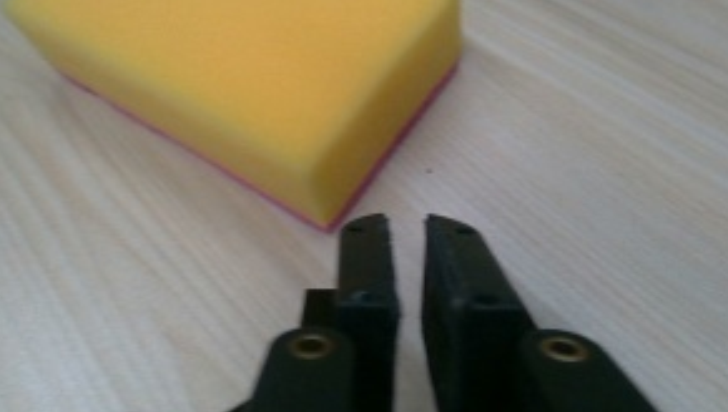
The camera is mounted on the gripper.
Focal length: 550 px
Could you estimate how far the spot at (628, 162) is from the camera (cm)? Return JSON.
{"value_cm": 14.6}
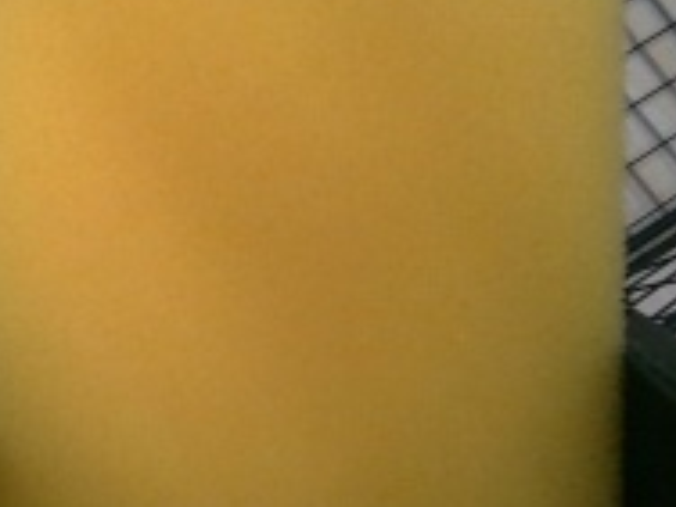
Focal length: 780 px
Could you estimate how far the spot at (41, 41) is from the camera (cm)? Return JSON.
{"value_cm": 6.6}
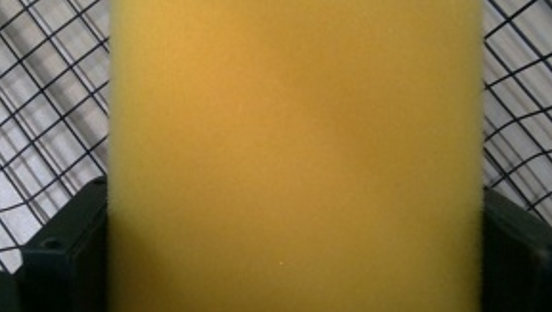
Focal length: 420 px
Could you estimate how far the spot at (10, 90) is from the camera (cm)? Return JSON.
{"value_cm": 13.5}
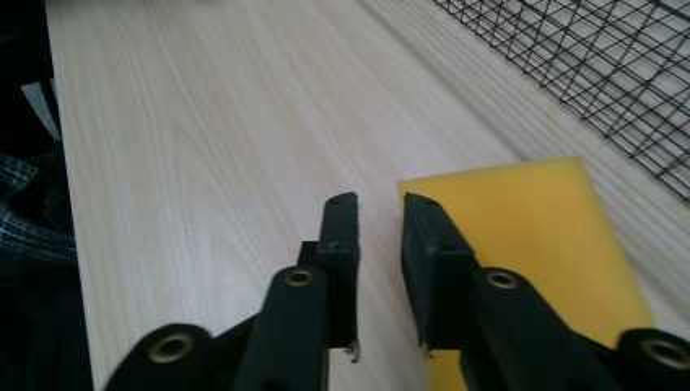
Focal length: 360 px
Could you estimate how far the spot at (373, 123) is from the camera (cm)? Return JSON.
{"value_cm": 19.2}
